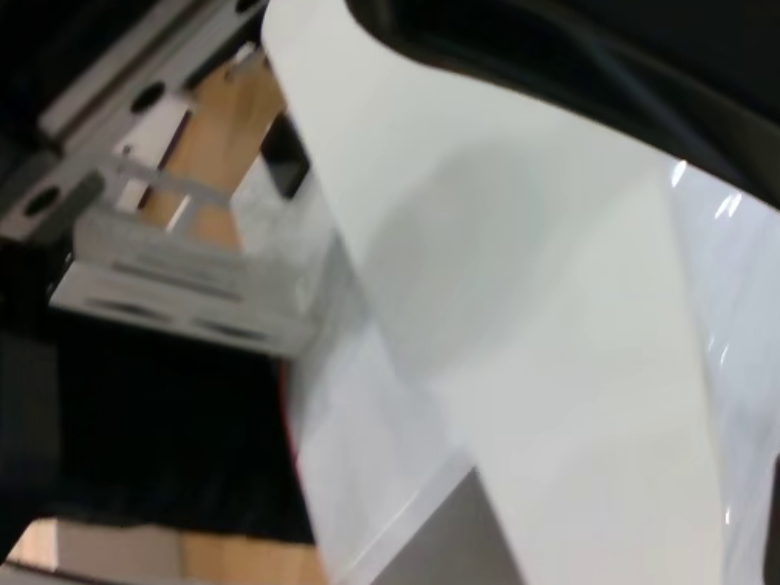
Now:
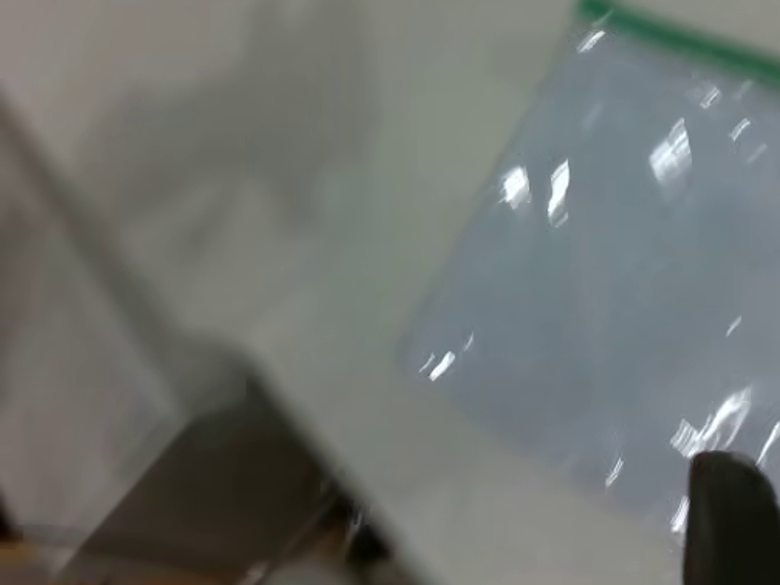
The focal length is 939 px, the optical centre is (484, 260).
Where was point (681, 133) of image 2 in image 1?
out of view
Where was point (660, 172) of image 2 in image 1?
out of view
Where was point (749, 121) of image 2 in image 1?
out of view
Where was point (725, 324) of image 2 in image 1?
out of view
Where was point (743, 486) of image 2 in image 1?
on the gripper
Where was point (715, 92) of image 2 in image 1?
out of view
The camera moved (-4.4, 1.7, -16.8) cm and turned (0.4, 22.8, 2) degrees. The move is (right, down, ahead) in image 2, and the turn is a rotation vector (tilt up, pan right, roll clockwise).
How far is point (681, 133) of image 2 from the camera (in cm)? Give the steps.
In image 1: out of view, so can't triangulate
Estimated depth ≈ 48.1 cm
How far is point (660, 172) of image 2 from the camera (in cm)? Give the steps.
In image 1: out of view, so can't triangulate
Estimated depth ≈ 48.1 cm
